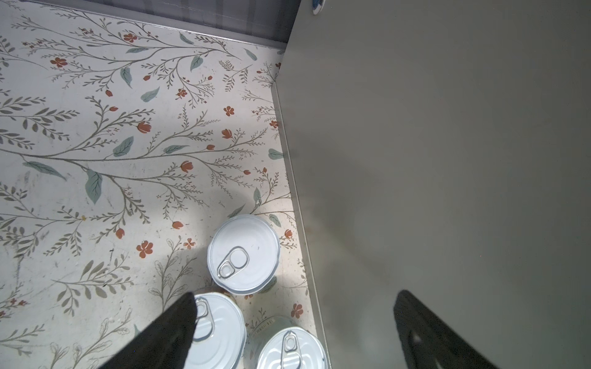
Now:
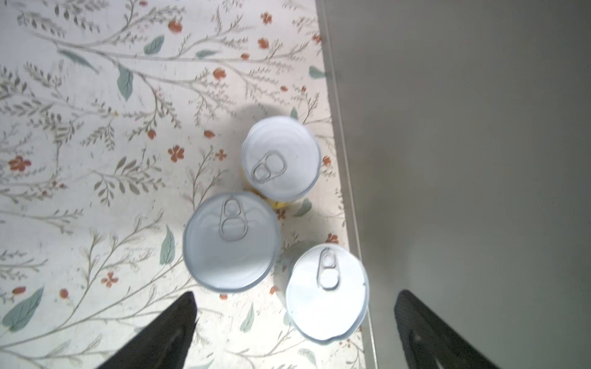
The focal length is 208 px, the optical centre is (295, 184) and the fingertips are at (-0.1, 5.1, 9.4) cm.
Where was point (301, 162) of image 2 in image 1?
[262, 253]
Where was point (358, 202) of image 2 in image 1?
[317, 273]
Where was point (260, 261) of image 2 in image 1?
[227, 359]
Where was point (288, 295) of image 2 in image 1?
out of view
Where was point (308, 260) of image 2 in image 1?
[273, 346]
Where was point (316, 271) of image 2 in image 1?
[280, 356]
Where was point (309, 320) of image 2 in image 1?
out of view
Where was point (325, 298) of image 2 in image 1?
out of view
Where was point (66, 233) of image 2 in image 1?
[25, 354]
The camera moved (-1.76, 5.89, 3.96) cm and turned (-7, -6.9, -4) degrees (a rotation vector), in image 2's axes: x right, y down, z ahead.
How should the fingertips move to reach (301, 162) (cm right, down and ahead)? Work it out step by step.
Same point in image 1: (262, 253)
Lens distortion: small, but non-square pixels can throw off triangulation
Depth by eye ≈ 19.4 cm
Right of the camera ≈ 0.5 cm
Down from the camera ≈ -1.9 cm
Offset = (right, down, depth) − fingertips = (0.5, -1.9, 19.4) − (-0.1, 5.1, 9.4) = (0.6, -7.0, 10.0) cm
Would closing now pinch that exact spot? no
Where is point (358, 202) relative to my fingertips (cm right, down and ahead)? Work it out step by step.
Same point in image 1: (317, 273)
Lens distortion: small, but non-square pixels can throw off triangulation
Depth by eye ≈ 23.9 cm
Right of the camera ≈ 7.2 cm
Down from the camera ≈ 1.9 cm
Offset = (right, down, depth) − fingertips = (7.2, 1.9, 23.9) − (-0.1, 5.1, 9.4) = (7.3, -3.2, 14.5) cm
Would closing now pinch that exact spot? no
